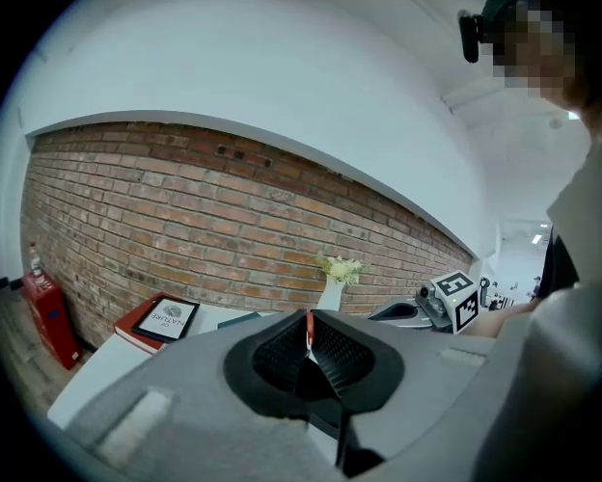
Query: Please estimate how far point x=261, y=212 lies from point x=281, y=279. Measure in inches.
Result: 11.5
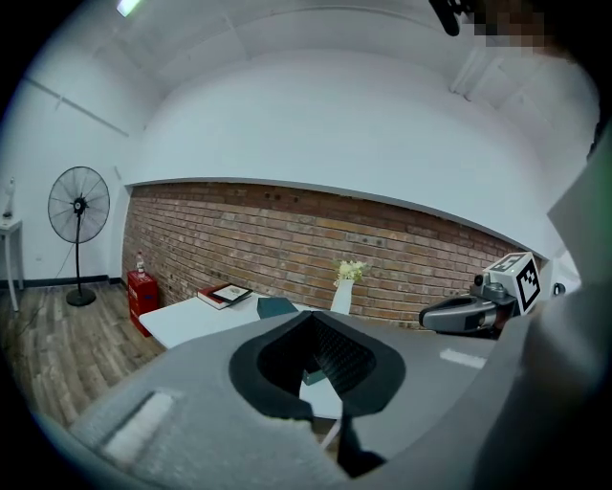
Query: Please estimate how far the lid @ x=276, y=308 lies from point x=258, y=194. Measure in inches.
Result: 27.7
